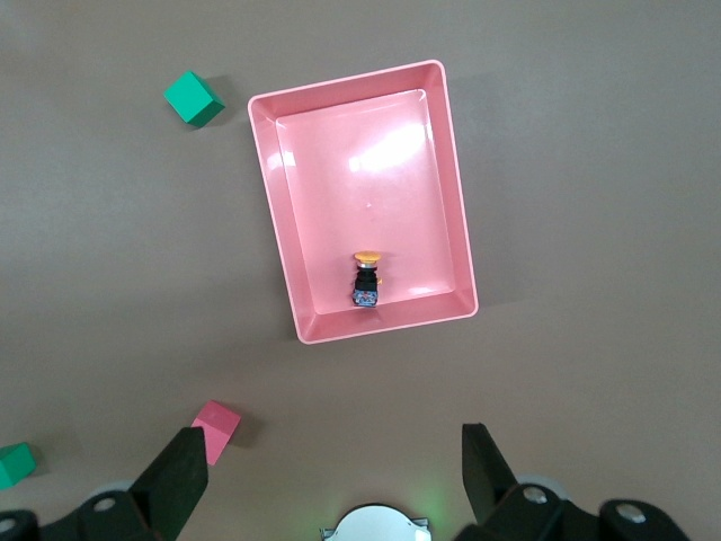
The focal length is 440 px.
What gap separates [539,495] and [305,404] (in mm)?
640

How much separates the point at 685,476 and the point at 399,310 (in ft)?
1.846

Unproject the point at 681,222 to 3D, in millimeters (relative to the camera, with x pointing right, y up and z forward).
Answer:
(468, 73, 636)

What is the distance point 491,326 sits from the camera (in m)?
0.674

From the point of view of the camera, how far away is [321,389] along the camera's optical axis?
0.701 metres

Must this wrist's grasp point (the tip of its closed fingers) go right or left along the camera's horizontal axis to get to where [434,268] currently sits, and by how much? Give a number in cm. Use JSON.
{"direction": "right", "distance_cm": 11.8}

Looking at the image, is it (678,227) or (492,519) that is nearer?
(492,519)

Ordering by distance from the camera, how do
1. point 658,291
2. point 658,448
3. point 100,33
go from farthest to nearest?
point 658,448 → point 658,291 → point 100,33

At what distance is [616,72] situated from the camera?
23.53 inches

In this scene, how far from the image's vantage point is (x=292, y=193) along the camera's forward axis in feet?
2.102

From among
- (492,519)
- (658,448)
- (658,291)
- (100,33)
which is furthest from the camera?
(658,448)

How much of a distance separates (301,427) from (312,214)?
349mm

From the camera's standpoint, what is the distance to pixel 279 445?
0.723m

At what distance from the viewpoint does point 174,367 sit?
0.700 m

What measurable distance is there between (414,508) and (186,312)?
502mm

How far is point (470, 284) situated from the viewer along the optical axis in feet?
1.880

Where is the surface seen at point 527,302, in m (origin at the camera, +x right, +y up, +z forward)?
(0.252, -0.046, 0.665)

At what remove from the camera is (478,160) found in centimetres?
62.6

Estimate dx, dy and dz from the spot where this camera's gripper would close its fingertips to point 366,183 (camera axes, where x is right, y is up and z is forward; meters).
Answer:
(0.016, 0.189, 0.470)

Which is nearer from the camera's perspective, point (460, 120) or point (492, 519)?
point (492, 519)

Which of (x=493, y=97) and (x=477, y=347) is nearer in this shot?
(x=493, y=97)

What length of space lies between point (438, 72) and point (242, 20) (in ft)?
0.952

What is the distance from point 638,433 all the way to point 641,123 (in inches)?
19.11

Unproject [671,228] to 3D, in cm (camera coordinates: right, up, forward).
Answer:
(45.6, 6.5, 63.8)

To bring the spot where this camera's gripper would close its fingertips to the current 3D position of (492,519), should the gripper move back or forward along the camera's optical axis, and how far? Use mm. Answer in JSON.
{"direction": "back", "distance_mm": 69}

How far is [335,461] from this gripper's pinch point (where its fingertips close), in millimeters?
619

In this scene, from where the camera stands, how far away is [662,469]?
0.716m
